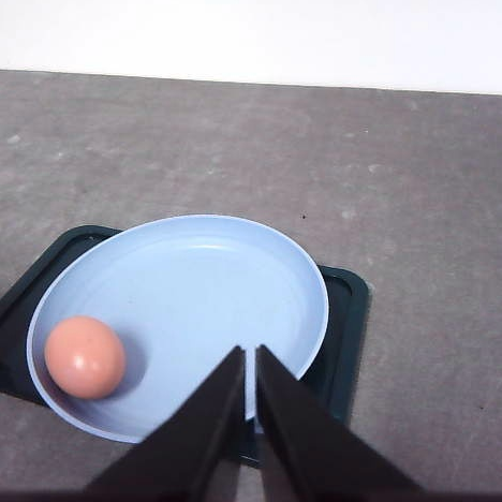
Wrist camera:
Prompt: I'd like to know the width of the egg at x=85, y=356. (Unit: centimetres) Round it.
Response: My estimate is 5 centimetres.

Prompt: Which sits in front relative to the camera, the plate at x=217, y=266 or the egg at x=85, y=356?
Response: The egg is closer.

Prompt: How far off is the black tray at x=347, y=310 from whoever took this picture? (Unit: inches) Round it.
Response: 14 inches or so.

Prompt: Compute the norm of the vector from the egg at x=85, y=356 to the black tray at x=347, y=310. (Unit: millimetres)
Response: Around 181 millimetres, point to point.

